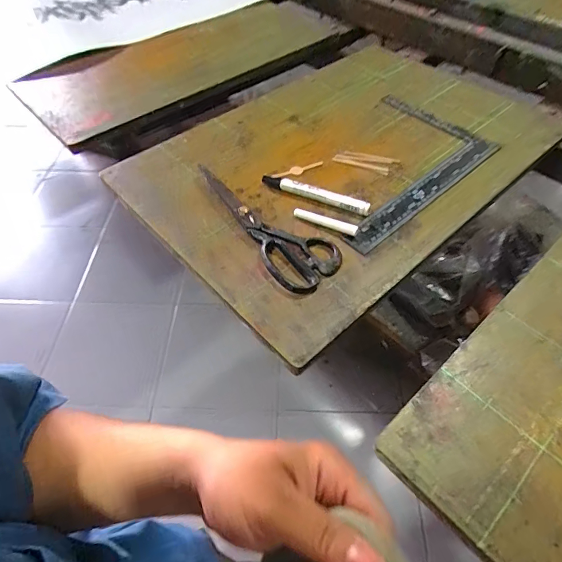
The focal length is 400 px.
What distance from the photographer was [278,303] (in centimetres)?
43.0

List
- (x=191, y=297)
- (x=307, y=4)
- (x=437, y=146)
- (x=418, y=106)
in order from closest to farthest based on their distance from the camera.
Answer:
(x=437, y=146), (x=418, y=106), (x=307, y=4), (x=191, y=297)

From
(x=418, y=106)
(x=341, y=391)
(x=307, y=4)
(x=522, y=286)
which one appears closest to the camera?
(x=522, y=286)

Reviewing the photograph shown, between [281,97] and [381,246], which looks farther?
[281,97]

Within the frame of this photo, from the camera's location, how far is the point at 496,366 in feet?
1.264

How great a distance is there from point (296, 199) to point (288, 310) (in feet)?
0.559

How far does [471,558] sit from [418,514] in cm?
15.7

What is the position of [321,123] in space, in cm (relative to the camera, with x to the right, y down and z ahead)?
(6.6, -25.6, 65.4)

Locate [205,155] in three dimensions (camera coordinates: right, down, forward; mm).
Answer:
(-112, -185, 593)

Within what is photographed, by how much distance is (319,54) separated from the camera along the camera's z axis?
0.954m

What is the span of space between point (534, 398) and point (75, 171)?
2.657m

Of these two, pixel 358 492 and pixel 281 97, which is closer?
pixel 358 492

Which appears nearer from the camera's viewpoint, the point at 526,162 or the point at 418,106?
the point at 526,162

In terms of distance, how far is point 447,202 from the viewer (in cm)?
53.1

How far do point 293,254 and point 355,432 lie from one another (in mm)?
1035

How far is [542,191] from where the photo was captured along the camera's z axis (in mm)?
1252

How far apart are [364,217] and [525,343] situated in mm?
227

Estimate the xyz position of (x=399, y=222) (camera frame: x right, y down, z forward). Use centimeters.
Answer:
(14.9, -7.4, 50.5)

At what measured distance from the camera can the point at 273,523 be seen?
0.578ft

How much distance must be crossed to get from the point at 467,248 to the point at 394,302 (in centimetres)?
28.4

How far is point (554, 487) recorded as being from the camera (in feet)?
1.047

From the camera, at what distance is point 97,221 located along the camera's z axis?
6.666 feet

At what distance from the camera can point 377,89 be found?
713mm
